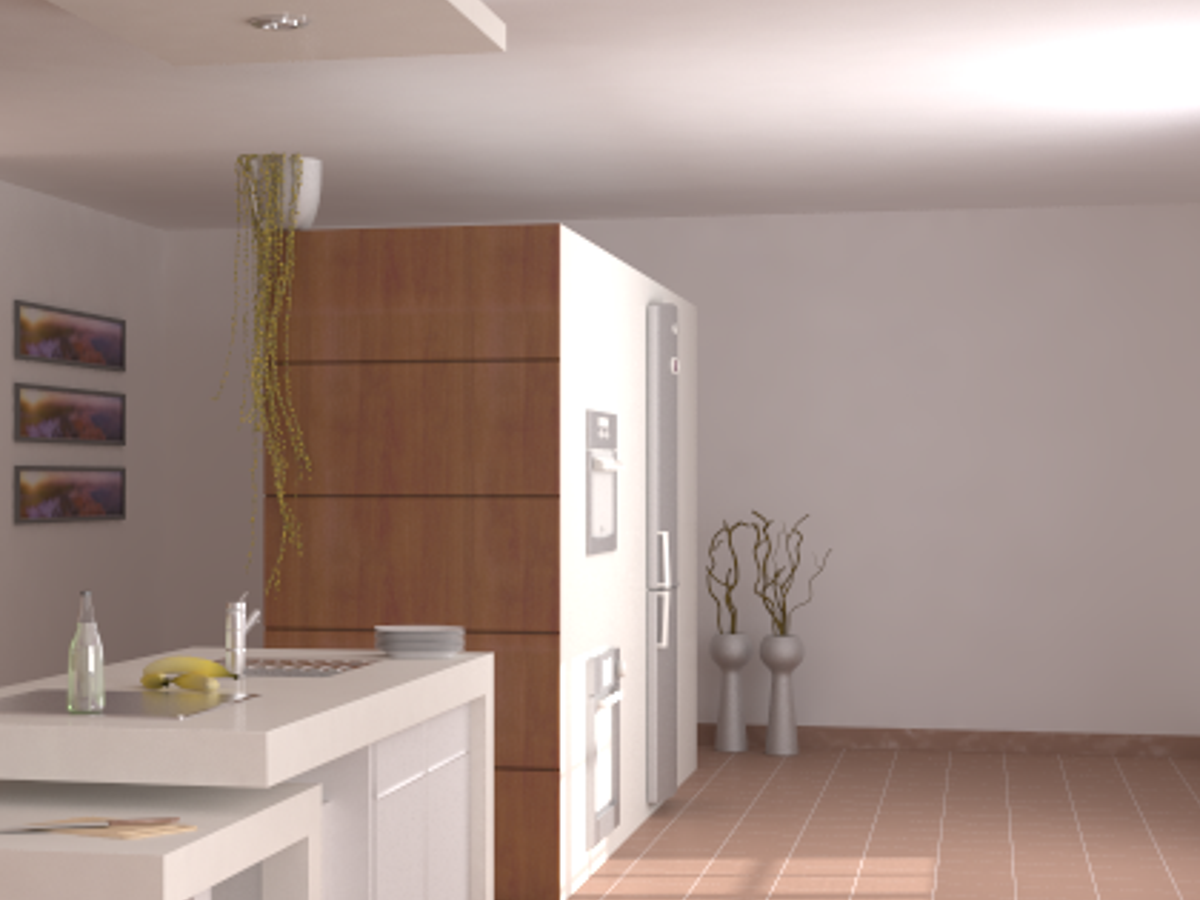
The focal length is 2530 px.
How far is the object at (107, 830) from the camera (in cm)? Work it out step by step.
Endpoints: (23, 830), (190, 828)
Physical span ≈ 28.8 cm
Span in the image = √((190 − 23)² + (830 − 828)²) = 167 px
Distance = focal length × physical span / span in the image = 2530 × 28.8 / 167 = 436.3 cm
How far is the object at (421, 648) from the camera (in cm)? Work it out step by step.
Endpoints: (375, 650), (466, 650)
Physical span ≈ 23.3 cm
Span in the image = 466 − 375 = 91 px
Distance = focal length × physical span / span in the image = 2530 × 23.3 / 91 = 647.8 cm
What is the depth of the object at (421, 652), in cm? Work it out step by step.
Endpoints: (377, 652), (465, 652)
Physical span ≈ 22.3 cm
Span in the image = 465 − 377 = 88 px
Distance = focal length × physical span / span in the image = 2530 × 22.3 / 88 = 641.1 cm
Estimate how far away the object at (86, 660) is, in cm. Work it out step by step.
Endpoints: (86, 591), (86, 714)
Physical span ≈ 23.6 cm
Span in the image = 714 − 591 = 123 px
Distance = focal length × physical span / span in the image = 2530 × 23.6 / 123 = 485.4 cm
